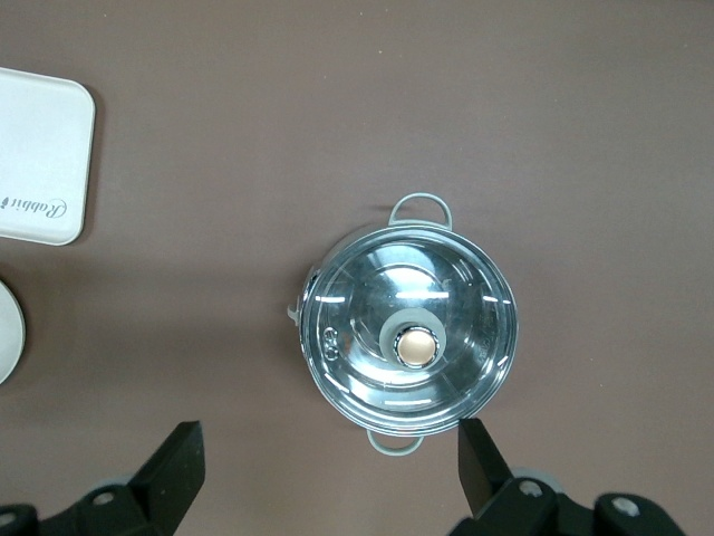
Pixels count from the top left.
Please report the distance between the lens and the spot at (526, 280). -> Approx. 24 inches.
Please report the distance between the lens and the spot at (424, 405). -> Approx. 21 inches.
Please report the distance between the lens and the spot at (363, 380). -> Approx. 22 inches.
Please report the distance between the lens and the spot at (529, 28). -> Approx. 23 inches.
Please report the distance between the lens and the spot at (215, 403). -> Approx. 24 inches.
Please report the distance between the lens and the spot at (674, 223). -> Approx. 24 inches.
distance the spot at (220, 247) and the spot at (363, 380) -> Approx. 10 inches.
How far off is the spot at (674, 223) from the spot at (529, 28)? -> Approx. 13 inches.
